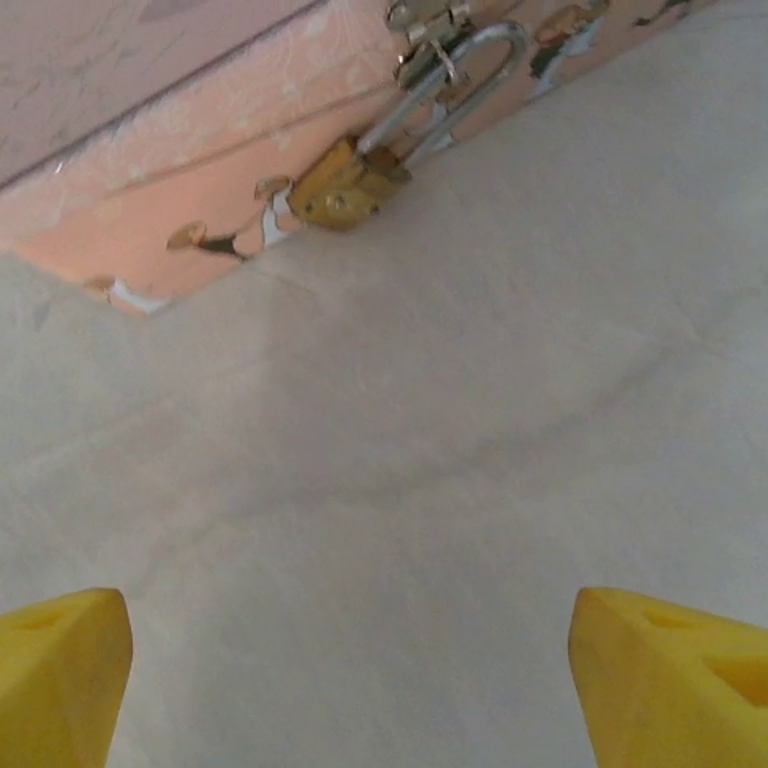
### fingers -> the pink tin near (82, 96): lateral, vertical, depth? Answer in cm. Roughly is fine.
left: 6, up: 7, forward: 8

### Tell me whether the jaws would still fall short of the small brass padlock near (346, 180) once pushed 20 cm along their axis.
No.

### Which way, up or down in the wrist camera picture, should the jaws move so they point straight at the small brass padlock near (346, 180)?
up

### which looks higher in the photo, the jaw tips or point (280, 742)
The jaw tips.

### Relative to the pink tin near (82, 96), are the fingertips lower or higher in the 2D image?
Lower.

